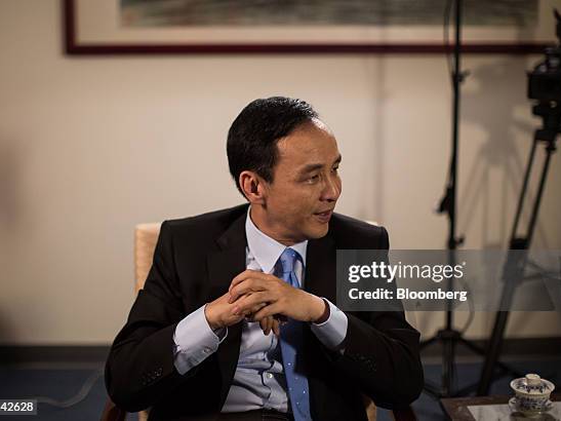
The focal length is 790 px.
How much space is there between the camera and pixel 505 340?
10.8 ft

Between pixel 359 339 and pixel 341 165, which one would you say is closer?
pixel 359 339

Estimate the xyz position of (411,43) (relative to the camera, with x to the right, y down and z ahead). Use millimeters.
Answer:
(502, -637, 3030)

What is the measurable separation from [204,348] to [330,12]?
6.02 feet

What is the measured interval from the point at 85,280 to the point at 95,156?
0.51 metres

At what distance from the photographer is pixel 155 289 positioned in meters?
1.69

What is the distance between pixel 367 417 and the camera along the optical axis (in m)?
1.74

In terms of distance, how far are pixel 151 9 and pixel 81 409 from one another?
150cm

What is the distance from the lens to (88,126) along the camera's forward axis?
309 centimetres

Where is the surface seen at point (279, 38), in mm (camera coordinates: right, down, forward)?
(-4, -654, 3020)

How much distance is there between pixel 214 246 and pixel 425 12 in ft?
5.55

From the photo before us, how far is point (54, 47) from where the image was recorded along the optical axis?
3.04m

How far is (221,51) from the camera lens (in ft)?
9.91

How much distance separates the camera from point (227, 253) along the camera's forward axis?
5.55 ft

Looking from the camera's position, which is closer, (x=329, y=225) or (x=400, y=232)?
(x=329, y=225)

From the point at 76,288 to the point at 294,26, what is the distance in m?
1.36

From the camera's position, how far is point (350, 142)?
3112 millimetres

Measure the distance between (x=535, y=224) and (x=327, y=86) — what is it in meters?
1.01

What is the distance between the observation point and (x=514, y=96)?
311cm

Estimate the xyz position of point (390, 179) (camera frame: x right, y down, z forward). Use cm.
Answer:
(43, -12, 314)

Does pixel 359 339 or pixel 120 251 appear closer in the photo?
pixel 359 339
